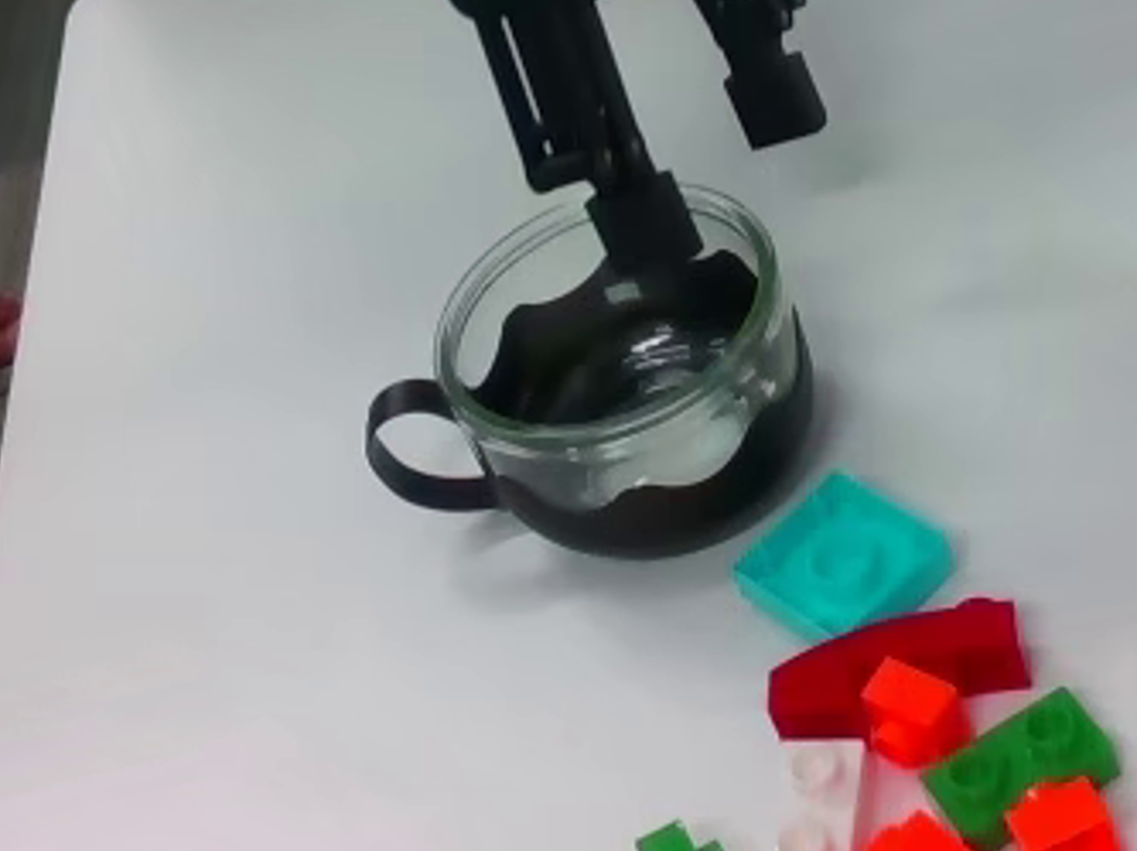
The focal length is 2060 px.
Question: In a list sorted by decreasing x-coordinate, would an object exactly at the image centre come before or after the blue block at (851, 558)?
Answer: after

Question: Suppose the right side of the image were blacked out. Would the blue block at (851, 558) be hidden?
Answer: yes

